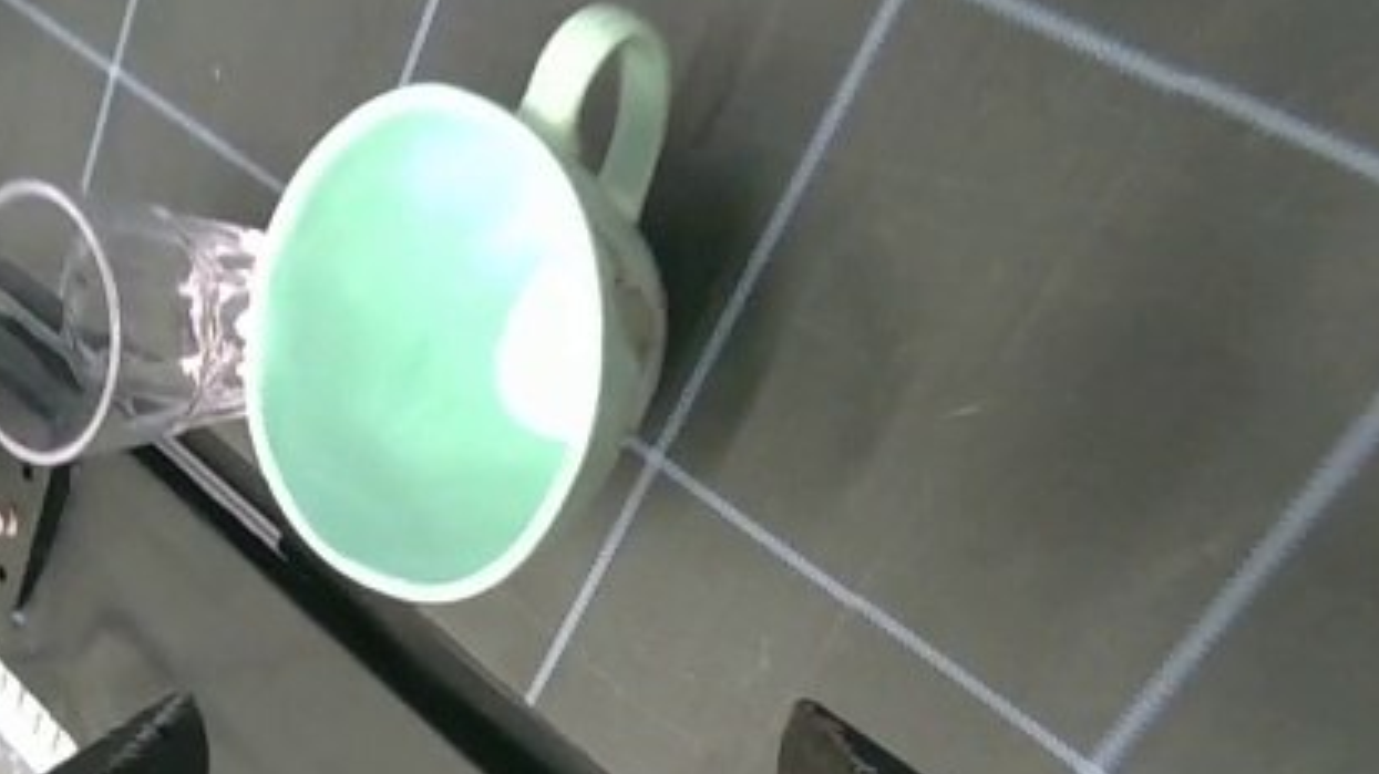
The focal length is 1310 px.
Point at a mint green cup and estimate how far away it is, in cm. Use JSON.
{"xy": [453, 367], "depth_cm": 29.1}
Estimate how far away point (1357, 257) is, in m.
0.202
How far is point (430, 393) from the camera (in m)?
0.289
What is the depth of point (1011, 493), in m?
0.240
